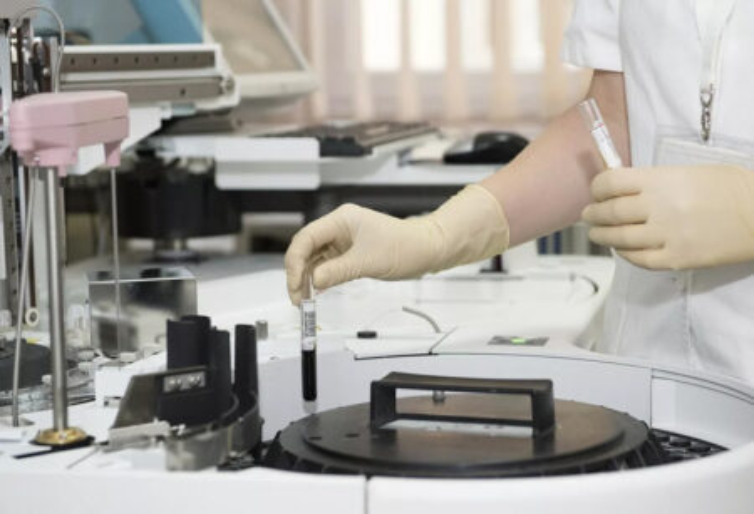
> does the spot at <717, 210> sit closer to the lens than the black cylinder at pixel <222, 369> does
Return JSON.
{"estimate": false}
> need distance the metal rod at pixel <56, 305> to the test tube at pixel <309, 344>
Report lengths in feet. Return JSON.
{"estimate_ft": 1.0}
> the depth at the metal rod at pixel <56, 305> (feet)? Return JSON.
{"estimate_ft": 5.1}
> What's the depth to the pink device (feet)? Return JSON.
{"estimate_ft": 5.2}
